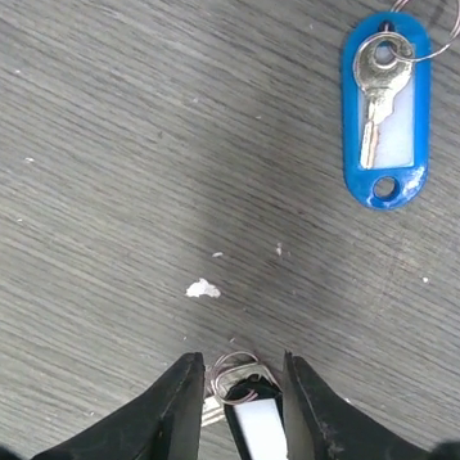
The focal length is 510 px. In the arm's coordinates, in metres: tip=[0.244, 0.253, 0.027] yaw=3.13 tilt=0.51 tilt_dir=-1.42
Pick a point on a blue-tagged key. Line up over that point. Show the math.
Blue-tagged key: pixel (386, 86)
Spot straight below the gripper: (246, 342)
Offset right in the image ≈ 0.037 m
Offset up in the image ≈ 0.076 m
Image right, in the arm's axes = (cos(yaw), sin(yaw)) = (cos(3.13), sin(3.13)) = (-1.000, 0.012)
Image up, in the arm's axes = (-sin(yaw), cos(yaw)) = (-0.012, -1.000)
Move = offset right · image right + offset up · image up = 0.037 · (-1.000, 0.012) + 0.076 · (-0.012, -1.000) = (-0.038, -0.076) m
Goal = tip + move = (0.244, 0.253) + (-0.038, -0.076) = (0.206, 0.177) m
Distance to move = √((-0.038)² + (-0.076)²) = 0.085 m
Already lined up (within 0.02 m)? 0.085 ≥ 0.02, so no
